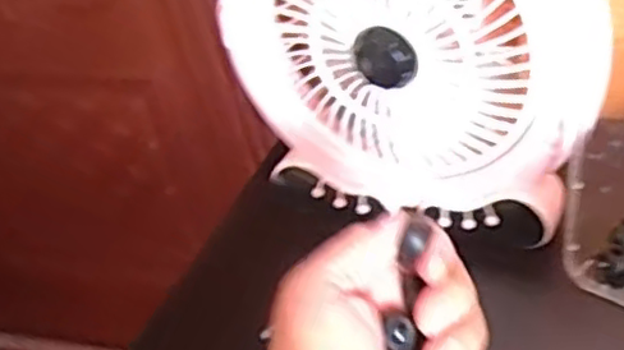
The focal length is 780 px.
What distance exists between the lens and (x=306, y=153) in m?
0.554

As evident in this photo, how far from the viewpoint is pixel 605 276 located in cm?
46.4

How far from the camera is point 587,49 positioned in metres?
0.419

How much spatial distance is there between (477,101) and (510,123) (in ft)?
0.080

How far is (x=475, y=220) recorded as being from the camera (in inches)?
19.64

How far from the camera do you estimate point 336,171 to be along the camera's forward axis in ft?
1.768

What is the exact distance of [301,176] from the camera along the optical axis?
559mm

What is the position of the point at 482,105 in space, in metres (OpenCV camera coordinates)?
(0.105, -0.042, 0.466)

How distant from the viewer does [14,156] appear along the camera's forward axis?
1.425m

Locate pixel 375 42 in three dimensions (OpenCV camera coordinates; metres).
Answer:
(0.038, -0.077, 0.451)

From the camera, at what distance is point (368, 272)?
0.337m

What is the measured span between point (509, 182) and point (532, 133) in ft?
0.128

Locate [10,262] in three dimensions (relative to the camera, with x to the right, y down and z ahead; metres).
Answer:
(-0.545, 0.154, 1.609)

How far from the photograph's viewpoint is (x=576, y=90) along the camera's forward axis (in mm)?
429
